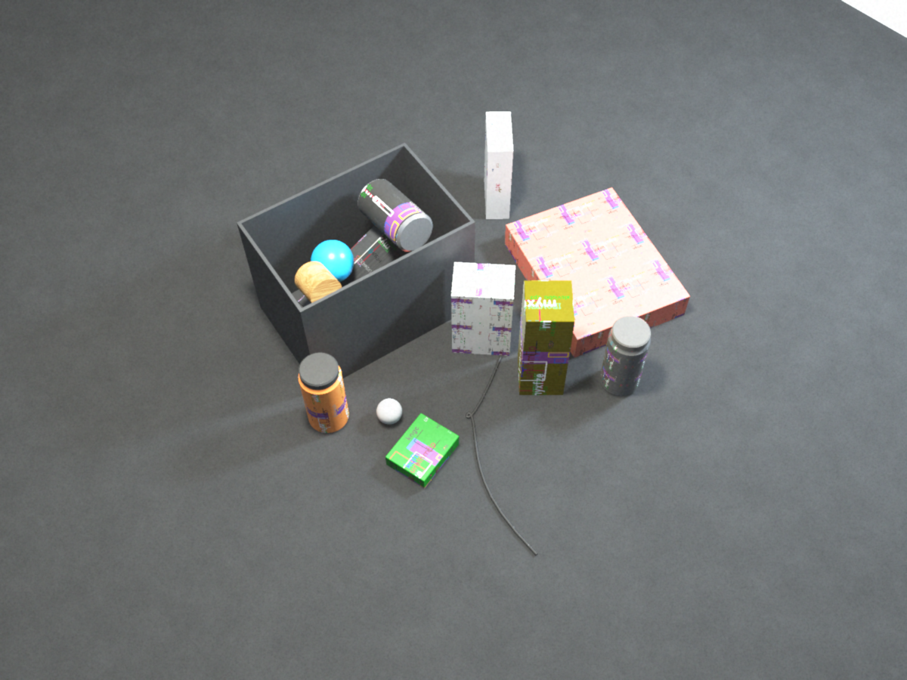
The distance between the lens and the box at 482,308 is 1.56 m.
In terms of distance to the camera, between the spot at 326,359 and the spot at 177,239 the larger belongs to the spot at 177,239.
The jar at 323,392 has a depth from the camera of 1.48 m.
